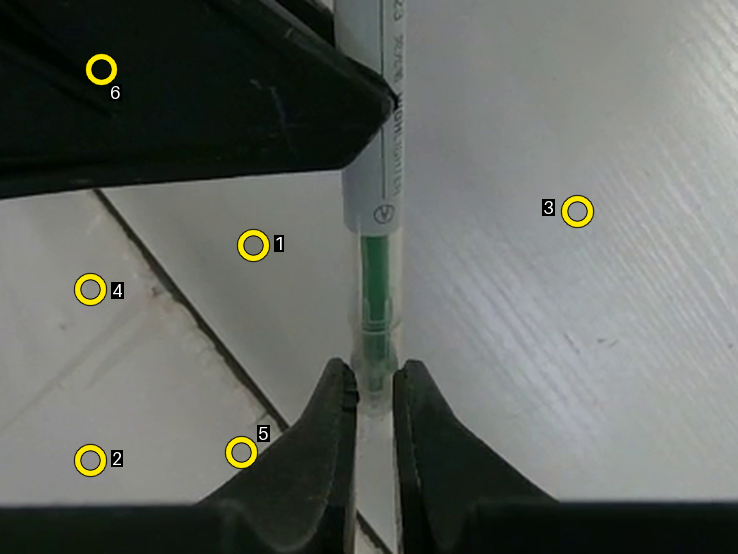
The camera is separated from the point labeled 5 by 12.3 inches.
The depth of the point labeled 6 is 3.7 inches.
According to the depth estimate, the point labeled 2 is 13.6 inches from the camera.
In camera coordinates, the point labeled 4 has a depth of 12.2 inches.
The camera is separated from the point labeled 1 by 11.0 inches.
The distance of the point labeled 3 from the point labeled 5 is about 6.7 inches.
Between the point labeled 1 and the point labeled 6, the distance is 7.3 inches.
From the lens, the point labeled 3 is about 9.2 inches away.
